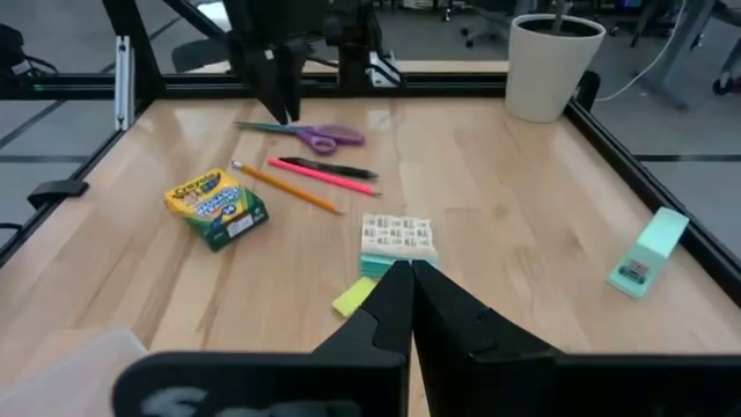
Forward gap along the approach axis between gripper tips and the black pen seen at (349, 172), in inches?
15.2 inches
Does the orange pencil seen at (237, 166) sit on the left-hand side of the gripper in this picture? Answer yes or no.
yes
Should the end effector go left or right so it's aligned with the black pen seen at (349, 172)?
left
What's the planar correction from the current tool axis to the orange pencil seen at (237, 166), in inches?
left: 7.5 inches and down: 2.6 inches
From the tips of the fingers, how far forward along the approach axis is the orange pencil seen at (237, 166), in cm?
39.8 centimeters
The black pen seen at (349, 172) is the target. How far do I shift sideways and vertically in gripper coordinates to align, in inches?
left: 1.6 inches and down: 2.8 inches
